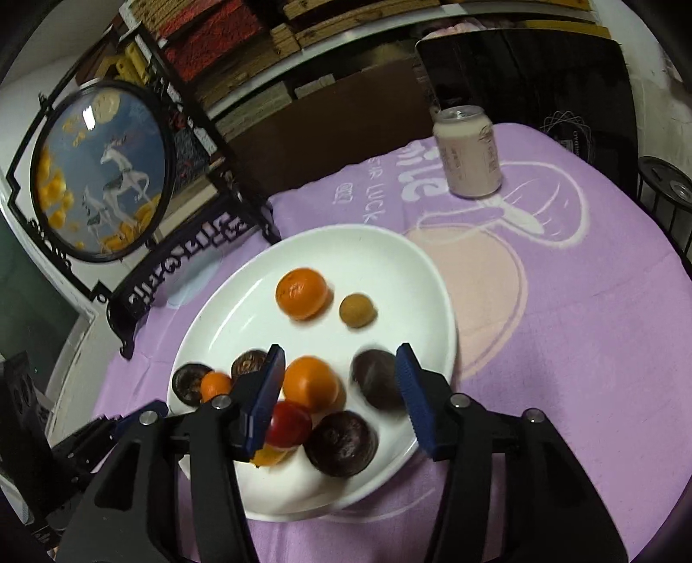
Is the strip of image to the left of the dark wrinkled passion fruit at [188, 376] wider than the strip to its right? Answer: no
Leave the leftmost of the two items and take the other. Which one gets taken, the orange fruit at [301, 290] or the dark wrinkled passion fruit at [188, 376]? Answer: the orange fruit
